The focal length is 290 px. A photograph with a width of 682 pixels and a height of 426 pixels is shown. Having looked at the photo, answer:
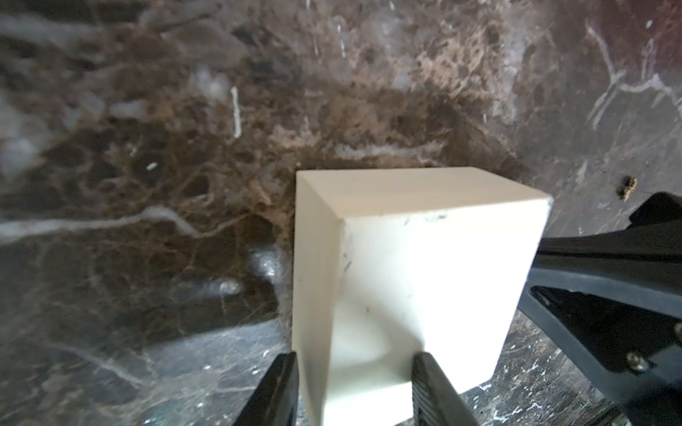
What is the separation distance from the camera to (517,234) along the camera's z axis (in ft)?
0.304

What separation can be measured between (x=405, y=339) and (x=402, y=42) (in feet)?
0.291

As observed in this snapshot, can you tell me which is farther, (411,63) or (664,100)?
(664,100)

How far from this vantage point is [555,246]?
0.380ft

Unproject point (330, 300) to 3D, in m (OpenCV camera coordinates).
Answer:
(-0.003, 0.020, 0.073)

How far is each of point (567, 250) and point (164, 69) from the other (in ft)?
0.490

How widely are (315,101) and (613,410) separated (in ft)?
1.922

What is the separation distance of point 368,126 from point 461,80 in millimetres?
43

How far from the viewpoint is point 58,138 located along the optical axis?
0.068 m

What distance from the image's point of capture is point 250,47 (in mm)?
77

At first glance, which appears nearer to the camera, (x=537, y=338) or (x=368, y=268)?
(x=368, y=268)

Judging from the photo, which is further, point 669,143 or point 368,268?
point 669,143

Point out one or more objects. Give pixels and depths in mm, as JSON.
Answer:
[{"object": "box", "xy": [412, 269], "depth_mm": 77}]

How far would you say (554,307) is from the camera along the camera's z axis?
12.3cm

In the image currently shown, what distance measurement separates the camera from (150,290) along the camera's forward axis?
0.089 metres

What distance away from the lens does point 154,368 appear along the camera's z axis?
98 millimetres

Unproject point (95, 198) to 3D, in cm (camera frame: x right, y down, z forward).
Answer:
(-6.2, -0.4, 7.5)

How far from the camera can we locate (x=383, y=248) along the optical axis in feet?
0.231
